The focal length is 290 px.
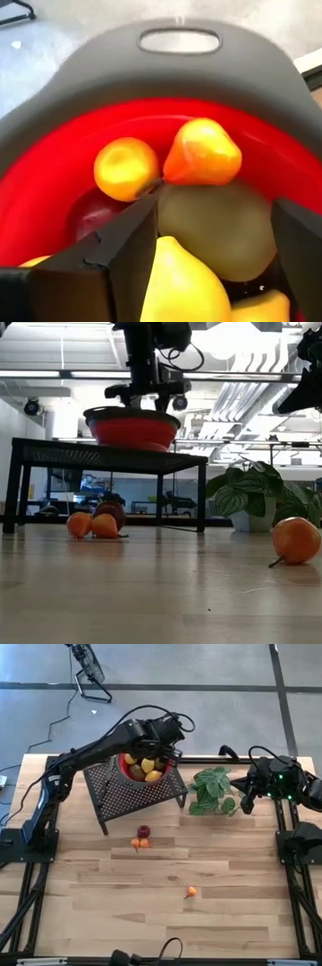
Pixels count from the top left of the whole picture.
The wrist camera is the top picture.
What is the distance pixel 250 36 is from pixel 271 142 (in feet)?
0.148

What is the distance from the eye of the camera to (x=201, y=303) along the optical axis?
115 mm

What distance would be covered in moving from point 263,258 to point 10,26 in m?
1.752

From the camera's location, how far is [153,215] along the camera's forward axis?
9.6 cm

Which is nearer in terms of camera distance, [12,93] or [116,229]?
[116,229]

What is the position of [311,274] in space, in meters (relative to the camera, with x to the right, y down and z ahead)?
(0.041, 0.031, 0.074)

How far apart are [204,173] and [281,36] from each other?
1.345m

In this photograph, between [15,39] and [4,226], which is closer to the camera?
[4,226]

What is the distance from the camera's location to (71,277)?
0.046 metres

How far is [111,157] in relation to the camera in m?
0.138

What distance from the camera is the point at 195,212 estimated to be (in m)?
0.131

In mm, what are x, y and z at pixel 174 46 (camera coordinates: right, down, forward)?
(6, -48, 120)

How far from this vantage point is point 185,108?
0.130 m

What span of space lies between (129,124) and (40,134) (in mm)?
39

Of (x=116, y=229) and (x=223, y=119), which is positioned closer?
(x=116, y=229)

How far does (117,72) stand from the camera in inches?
4.79

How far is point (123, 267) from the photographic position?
69 mm
